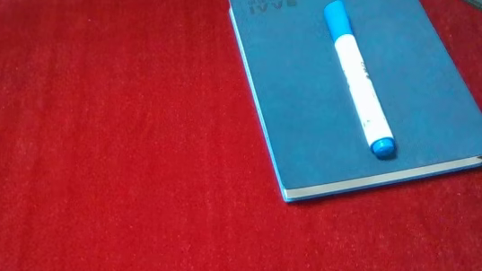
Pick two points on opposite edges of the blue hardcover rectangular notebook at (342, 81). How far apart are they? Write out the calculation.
Physical size ≈ 15.4 cm
Edge pixels: (253, 98), (451, 61)
Apparent size = √((451 − 253)² + (98 − 61)²) = 201 px
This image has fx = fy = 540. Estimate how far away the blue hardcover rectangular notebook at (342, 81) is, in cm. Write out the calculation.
Distance from the camera = focal length × physical size ÷ apparent size = 540 × 15.4 ÷ 201 = 41.4 cm
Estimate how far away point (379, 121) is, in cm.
38.1
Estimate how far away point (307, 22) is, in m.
0.45
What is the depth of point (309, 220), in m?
0.38
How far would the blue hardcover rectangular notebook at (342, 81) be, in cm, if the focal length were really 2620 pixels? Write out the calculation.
Distance from the camera = focal length × physical size ÷ apparent size = 2620 × 15.4 ÷ 201 = 200.7 cm
